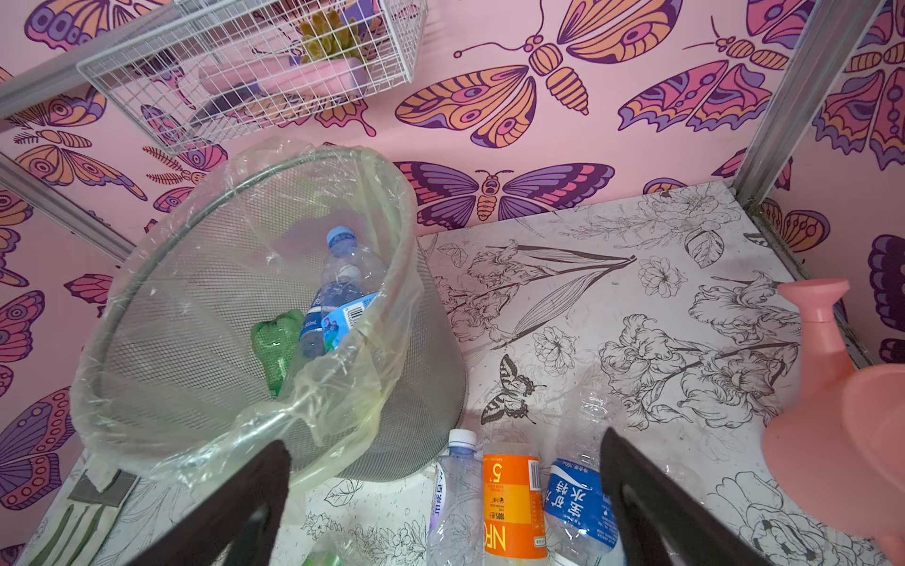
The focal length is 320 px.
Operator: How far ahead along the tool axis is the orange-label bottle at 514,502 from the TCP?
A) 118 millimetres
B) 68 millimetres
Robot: A) 118 millimetres
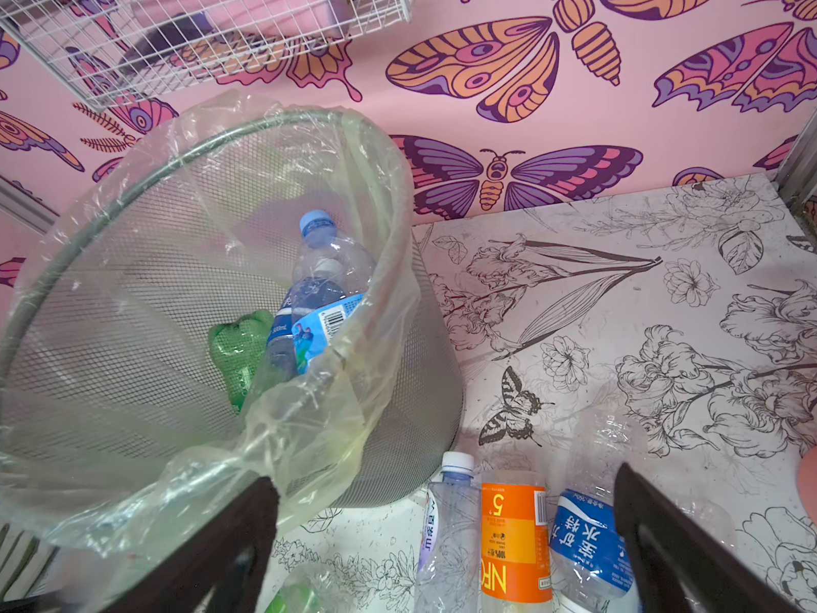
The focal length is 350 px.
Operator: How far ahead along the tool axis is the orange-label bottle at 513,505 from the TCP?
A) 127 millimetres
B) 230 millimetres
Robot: A) 127 millimetres
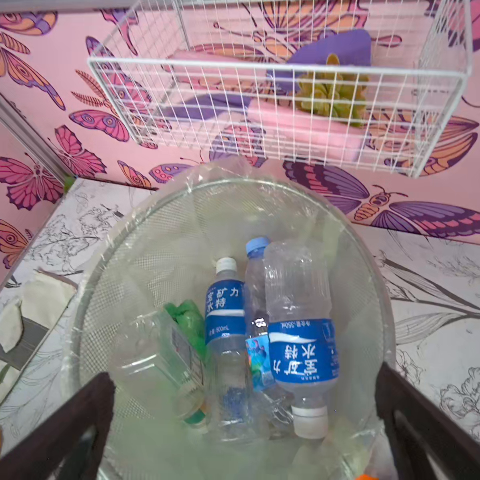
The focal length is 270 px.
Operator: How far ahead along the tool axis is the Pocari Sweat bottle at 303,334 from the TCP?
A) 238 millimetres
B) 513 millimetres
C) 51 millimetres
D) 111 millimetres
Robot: D) 111 millimetres
